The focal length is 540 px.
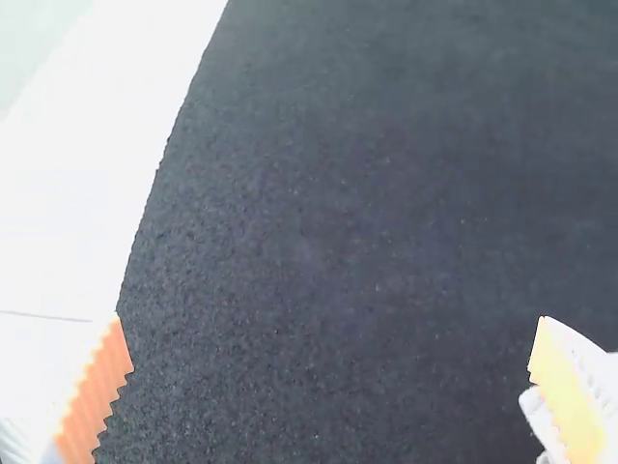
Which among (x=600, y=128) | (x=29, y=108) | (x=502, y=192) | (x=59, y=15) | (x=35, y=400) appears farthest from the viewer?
(x=59, y=15)

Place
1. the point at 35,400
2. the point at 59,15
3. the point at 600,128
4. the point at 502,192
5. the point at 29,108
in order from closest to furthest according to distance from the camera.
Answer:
1. the point at 35,400
2. the point at 502,192
3. the point at 600,128
4. the point at 29,108
5. the point at 59,15

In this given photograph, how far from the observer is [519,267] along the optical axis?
12.94 inches

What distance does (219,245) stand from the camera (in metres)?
0.35

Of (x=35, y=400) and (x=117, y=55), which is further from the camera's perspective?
(x=117, y=55)

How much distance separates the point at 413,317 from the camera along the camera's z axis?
0.31 m

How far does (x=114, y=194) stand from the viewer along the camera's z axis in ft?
1.30

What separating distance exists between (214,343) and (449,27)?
0.42 metres

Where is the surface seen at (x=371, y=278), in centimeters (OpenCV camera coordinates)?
(2.4, 2.3, 32.9)

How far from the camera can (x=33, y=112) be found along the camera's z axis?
48.7 cm

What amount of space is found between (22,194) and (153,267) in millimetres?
184

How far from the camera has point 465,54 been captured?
49.0 cm

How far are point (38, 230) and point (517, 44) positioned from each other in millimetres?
503

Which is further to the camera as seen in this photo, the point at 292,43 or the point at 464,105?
the point at 292,43

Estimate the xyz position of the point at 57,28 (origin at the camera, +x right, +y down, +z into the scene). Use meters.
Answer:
(-0.392, -0.303, 0.599)

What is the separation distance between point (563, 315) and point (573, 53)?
1.129 feet

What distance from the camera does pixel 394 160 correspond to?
1.286 feet

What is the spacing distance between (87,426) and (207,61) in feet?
1.53

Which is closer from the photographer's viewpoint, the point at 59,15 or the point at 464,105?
the point at 464,105

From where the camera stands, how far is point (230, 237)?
0.35 meters

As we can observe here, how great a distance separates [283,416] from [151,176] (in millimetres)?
226

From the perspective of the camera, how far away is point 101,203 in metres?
0.39

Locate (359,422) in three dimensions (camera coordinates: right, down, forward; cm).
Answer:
(1.4, 9.7, 27.3)
